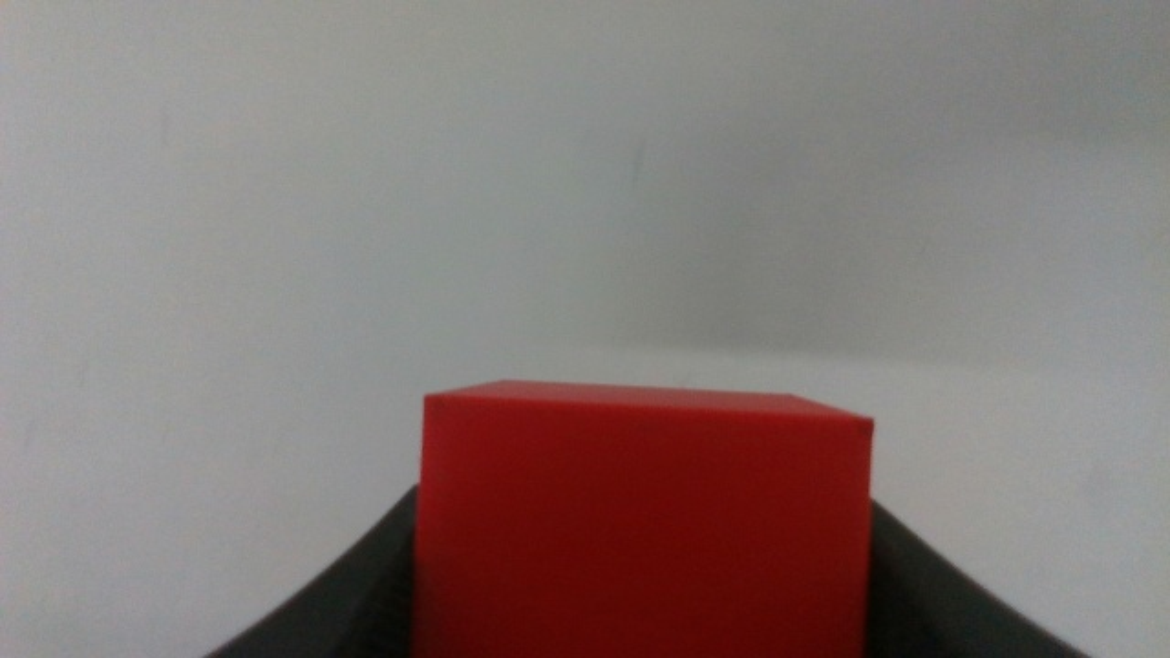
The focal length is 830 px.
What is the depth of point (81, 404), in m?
0.207
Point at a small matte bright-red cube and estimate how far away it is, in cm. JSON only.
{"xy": [644, 529], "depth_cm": 9.5}
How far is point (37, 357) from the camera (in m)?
0.207
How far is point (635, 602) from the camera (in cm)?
9.5
